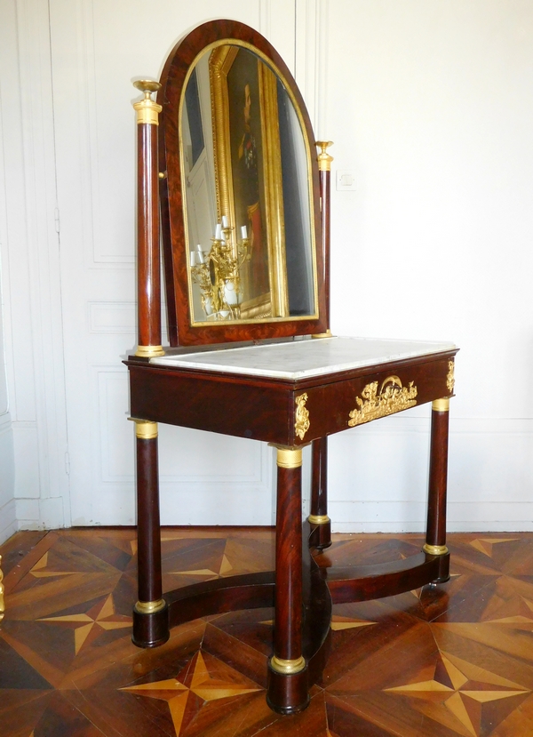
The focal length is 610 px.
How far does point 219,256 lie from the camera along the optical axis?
1825 mm

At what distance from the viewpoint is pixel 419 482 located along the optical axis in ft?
8.95

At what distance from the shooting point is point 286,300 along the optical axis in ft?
6.73

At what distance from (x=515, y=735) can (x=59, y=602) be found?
143 centimetres

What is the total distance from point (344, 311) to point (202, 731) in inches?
66.9

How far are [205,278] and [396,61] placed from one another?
1.43 m

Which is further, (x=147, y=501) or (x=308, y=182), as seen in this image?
(x=308, y=182)

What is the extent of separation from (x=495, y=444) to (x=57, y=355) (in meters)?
1.96

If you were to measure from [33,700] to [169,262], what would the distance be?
1194 mm

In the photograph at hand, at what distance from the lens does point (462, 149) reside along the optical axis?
2.55 m

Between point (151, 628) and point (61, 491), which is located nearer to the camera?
point (151, 628)

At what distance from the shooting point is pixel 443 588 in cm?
219

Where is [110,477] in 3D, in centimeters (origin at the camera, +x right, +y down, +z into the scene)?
(-69, 48, 270)

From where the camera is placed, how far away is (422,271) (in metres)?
2.62

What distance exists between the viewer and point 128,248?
2572mm

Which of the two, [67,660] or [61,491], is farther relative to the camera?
[61,491]

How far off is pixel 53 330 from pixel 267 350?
1209 mm

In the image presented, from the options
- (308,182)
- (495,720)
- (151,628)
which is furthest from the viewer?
(308,182)

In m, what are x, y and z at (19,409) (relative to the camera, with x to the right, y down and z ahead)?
(-1.08, 0.18, 2.65)

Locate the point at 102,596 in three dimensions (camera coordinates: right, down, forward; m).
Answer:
(-0.57, 0.79, 2.11)

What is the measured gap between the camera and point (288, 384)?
1388 millimetres

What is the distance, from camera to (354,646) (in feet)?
5.98

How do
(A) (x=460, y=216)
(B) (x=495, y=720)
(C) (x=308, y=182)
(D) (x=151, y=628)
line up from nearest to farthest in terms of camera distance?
(B) (x=495, y=720) < (D) (x=151, y=628) < (C) (x=308, y=182) < (A) (x=460, y=216)
